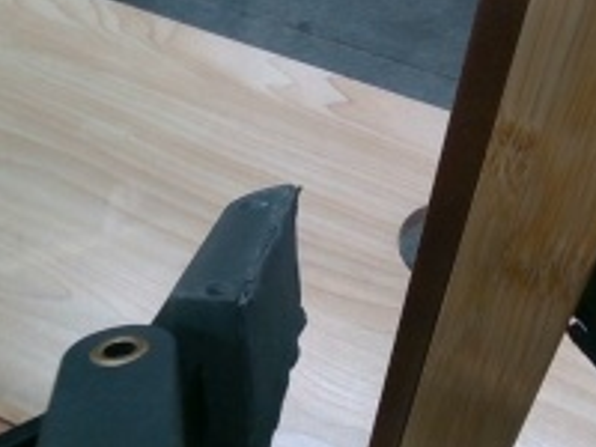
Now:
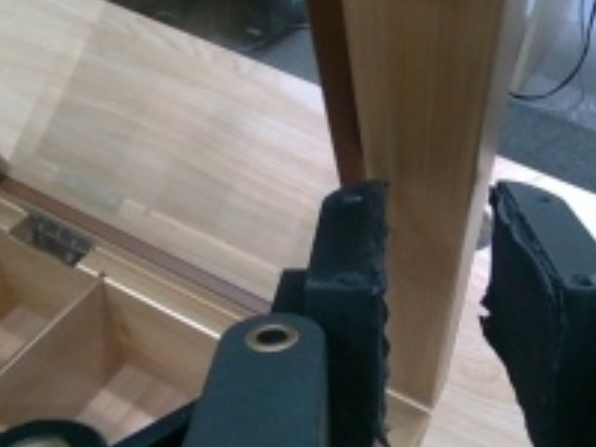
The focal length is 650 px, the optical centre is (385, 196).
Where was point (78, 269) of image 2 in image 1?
out of view
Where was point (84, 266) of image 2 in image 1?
out of view
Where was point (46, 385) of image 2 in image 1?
out of view
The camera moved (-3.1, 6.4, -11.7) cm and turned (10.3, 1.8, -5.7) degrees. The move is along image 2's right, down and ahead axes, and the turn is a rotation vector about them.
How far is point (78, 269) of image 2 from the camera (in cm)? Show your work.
Match in image 1: out of view, so can't triangulate
Depth by eye ≈ 27.8 cm
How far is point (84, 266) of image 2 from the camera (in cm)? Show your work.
Match in image 1: out of view, so can't triangulate
Depth by eye ≈ 27.8 cm
